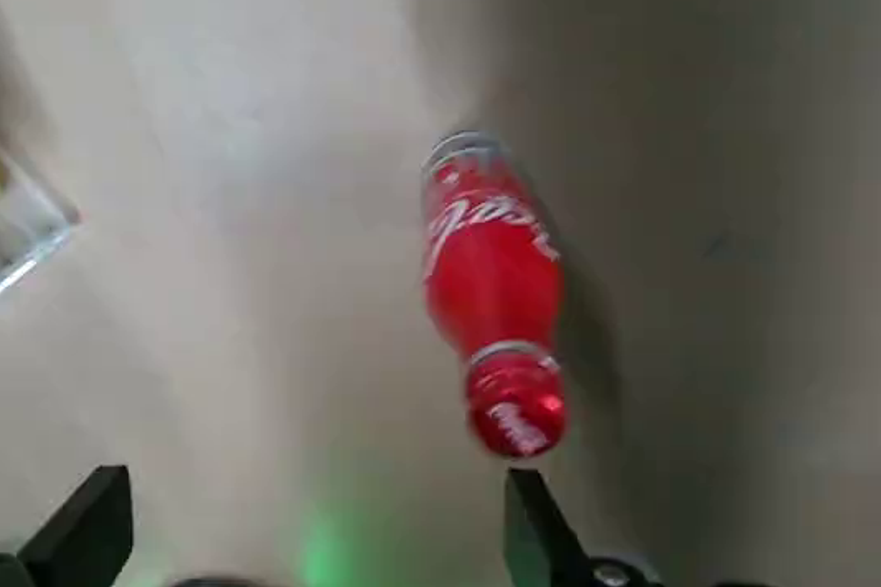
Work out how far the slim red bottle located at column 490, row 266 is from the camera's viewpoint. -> 220 mm
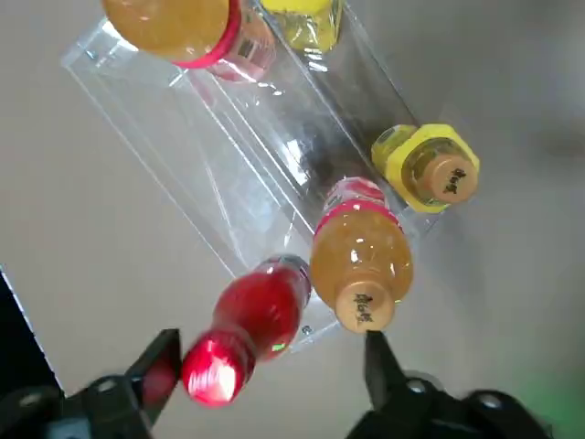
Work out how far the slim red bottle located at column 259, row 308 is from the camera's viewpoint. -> 173 mm
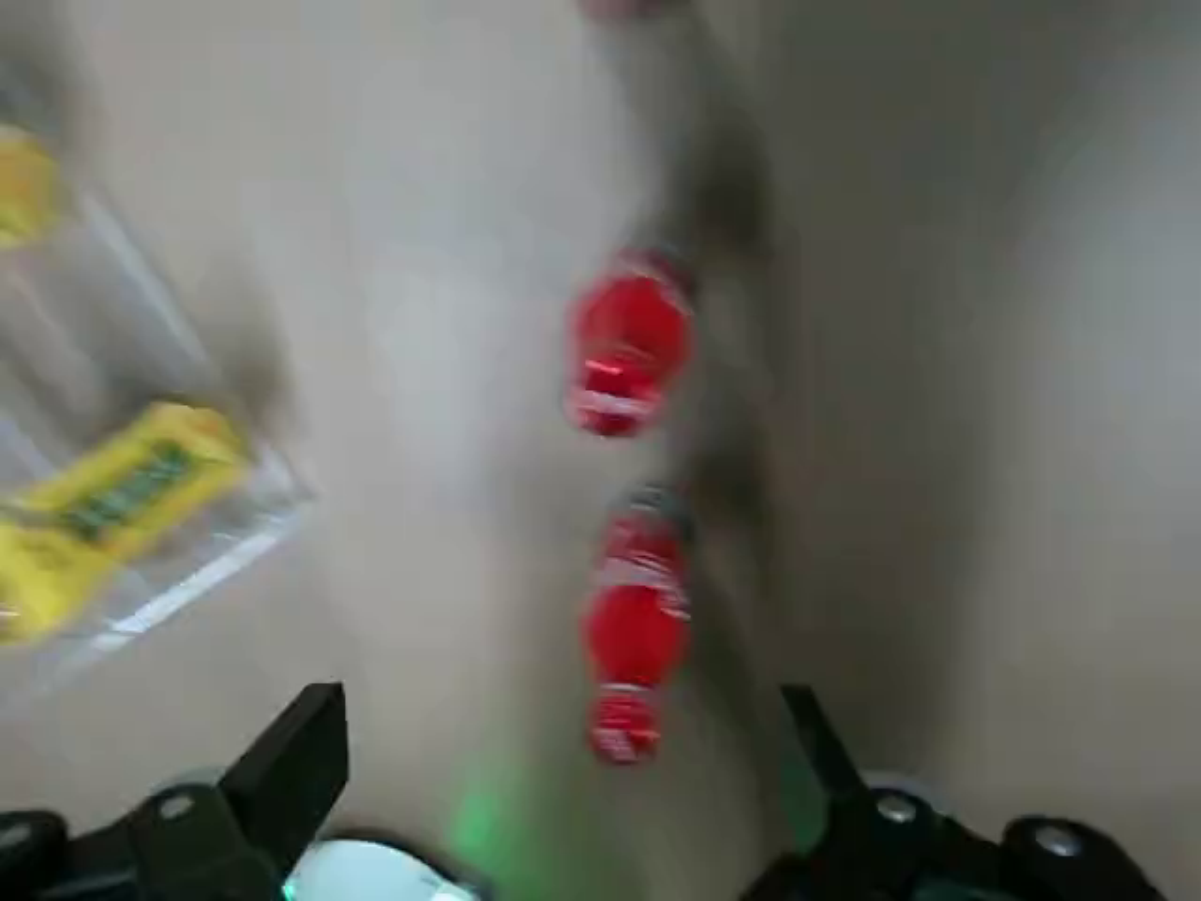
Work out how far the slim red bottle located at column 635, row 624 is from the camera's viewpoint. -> 350 mm
